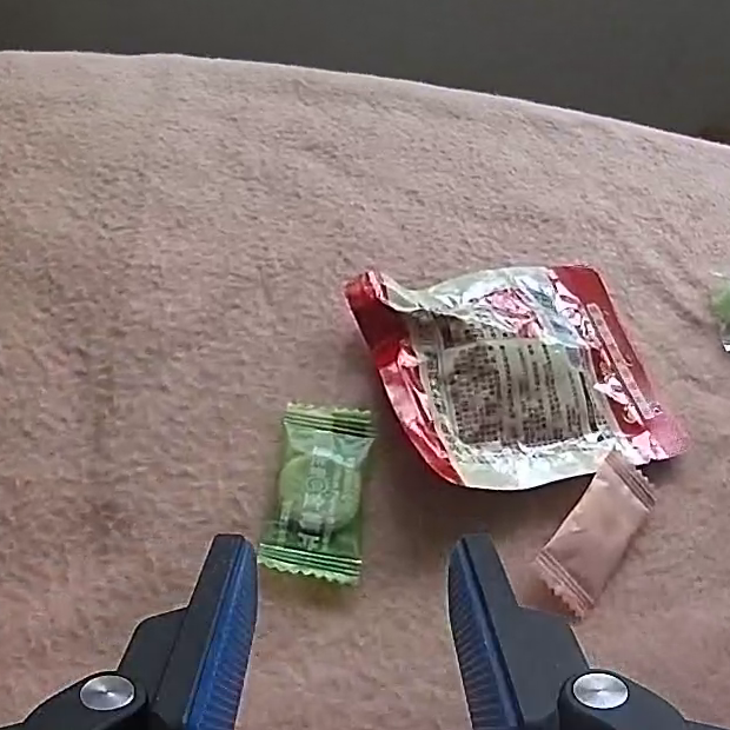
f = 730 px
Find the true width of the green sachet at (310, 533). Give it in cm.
2.1 cm

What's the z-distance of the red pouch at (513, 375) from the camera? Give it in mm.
202 mm

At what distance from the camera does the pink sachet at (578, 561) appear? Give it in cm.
18.2 cm

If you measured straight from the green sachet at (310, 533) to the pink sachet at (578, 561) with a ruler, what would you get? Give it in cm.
7.2 cm

